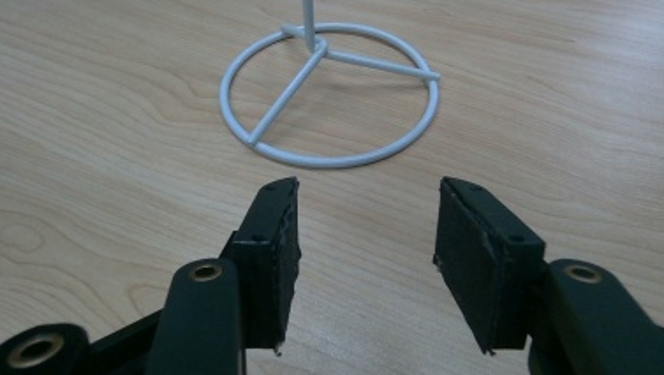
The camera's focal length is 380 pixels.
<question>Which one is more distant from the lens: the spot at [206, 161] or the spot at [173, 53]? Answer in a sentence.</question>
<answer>The spot at [173, 53] is the more distant one.</answer>
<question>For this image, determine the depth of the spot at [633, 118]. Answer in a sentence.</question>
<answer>It's roughly 0.220m from the lens.</answer>
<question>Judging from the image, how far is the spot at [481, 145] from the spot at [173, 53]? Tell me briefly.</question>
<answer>About 0.215m apart.</answer>
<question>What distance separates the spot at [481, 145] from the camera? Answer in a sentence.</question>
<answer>It's 0.210m away.</answer>
